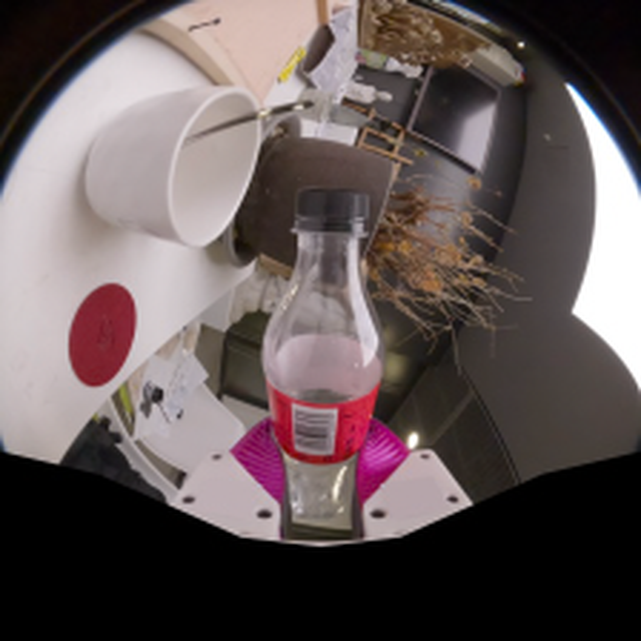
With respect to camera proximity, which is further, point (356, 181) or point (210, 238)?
point (356, 181)

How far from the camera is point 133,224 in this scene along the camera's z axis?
0.299ft

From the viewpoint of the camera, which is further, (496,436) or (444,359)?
(444,359)

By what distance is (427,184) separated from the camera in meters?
2.052

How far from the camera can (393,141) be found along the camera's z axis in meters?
1.864

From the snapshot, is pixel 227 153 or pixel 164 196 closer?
pixel 164 196

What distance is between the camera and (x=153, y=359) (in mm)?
658

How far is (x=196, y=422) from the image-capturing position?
0.940 m

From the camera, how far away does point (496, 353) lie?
6.262 ft

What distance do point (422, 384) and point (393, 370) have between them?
452mm

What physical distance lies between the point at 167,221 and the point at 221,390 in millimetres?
4006

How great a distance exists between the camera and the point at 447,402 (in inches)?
95.72

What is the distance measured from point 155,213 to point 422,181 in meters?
2.585

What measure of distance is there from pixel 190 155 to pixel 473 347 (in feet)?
9.101

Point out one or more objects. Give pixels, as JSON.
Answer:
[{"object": "white cup", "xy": [178, 158]}, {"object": "clear plastic bottle", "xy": [321, 330]}]

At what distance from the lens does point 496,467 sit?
1.313 m

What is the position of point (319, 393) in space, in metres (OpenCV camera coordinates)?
(-0.001, 0.026, 0.086)

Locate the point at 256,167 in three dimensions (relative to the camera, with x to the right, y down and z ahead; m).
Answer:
(-0.084, -0.194, 0.269)
